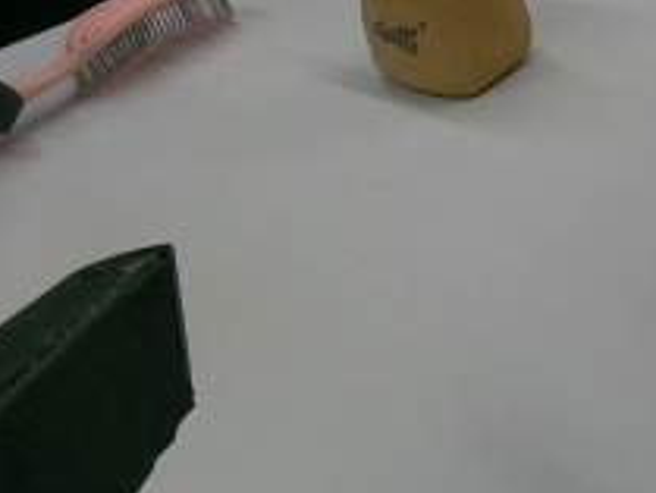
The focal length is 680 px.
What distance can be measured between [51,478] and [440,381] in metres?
0.14

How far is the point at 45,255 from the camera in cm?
31.8

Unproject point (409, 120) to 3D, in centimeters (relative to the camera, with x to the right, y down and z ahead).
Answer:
(3.9, -5.9, 31.9)

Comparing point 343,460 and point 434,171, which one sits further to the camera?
point 434,171

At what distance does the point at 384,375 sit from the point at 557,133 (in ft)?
0.45

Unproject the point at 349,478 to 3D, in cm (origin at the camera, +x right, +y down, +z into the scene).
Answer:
(0.7, 6.0, 18.1)

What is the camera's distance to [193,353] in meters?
0.24

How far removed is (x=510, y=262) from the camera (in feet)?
0.74

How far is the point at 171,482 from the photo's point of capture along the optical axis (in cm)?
20.0

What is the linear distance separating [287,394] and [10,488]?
14.6cm

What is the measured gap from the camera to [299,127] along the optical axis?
345 millimetres

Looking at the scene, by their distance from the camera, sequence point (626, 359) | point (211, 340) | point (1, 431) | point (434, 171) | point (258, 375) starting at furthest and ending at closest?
point (434, 171), point (211, 340), point (258, 375), point (626, 359), point (1, 431)

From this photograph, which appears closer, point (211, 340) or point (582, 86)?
point (211, 340)

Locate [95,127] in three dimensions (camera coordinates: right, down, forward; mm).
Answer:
(-129, -68, 415)

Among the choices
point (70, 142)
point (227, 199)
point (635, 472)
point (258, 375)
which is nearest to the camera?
point (635, 472)

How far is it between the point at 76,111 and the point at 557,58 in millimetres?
289

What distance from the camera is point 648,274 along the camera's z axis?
0.20 meters

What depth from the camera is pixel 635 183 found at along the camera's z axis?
235 mm

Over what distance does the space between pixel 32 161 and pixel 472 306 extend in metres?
0.28

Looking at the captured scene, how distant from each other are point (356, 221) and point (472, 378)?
0.312 ft

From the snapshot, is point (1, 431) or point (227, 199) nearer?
point (1, 431)

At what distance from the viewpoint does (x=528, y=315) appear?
0.666ft

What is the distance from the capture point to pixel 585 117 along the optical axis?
0.28 meters
